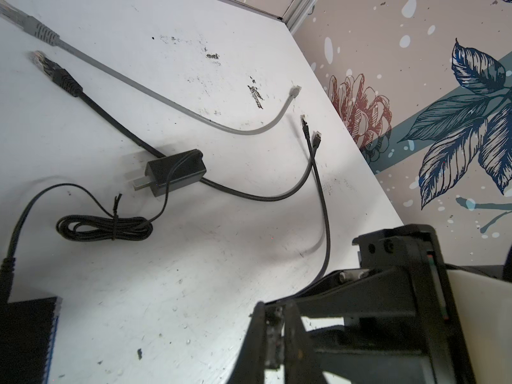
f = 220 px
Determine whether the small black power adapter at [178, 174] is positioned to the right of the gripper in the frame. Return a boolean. false
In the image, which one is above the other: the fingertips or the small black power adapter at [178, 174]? the small black power adapter at [178, 174]
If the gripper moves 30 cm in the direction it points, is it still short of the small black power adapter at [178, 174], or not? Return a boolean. false
